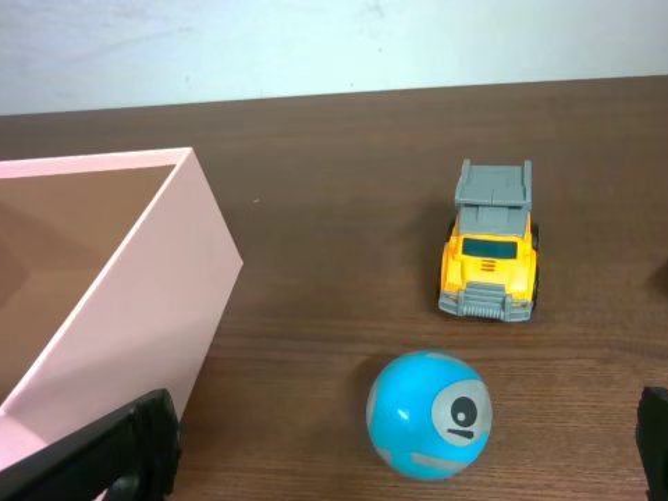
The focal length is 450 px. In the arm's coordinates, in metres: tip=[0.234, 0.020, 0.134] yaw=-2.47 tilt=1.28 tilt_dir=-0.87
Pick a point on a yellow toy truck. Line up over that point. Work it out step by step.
Yellow toy truck: pixel (490, 251)
Where the gripper would land: below the picture
Gap right in the picture ≈ 0.048 m
Gap up in the picture ≈ 0.156 m
Picture right, in the arm's axes = (cos(yaw), sin(yaw)) = (cos(-2.47), sin(-2.47)) = (-0.783, -0.622)
Picture up, in the arm's axes = (-sin(yaw), cos(yaw)) = (0.622, -0.783)
Move = gap right * picture right + gap up * picture up = 0.048 * (-0.783, -0.622) + 0.156 * (0.622, -0.783) = (0.059, -0.152) m
Goal = tip + move = (0.234, 0.020) + (0.059, -0.152) = (0.293, -0.132) m
Length of the move = sqrt(0.059^2 + (-0.152)^2) = 0.163 m
Lined up before moving (within 0.02 m)? 0.163 >= 0.02, so no
